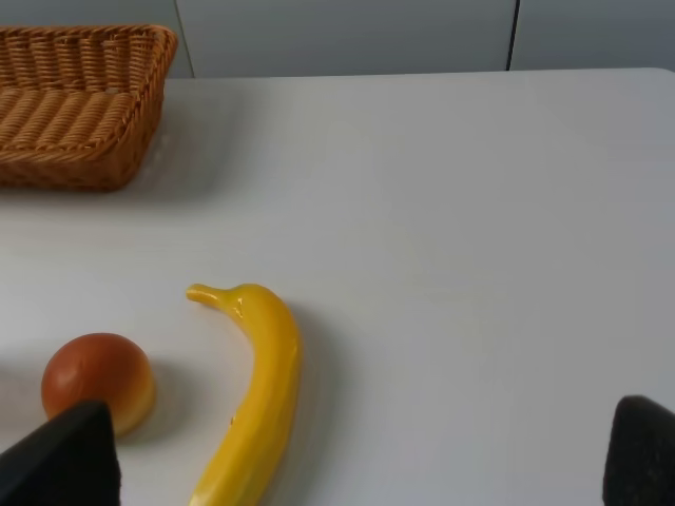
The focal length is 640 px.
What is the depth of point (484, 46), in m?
0.78
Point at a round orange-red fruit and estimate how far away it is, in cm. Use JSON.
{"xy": [100, 381], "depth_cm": 38.2}
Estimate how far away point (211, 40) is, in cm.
81.2
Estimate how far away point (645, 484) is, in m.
0.10
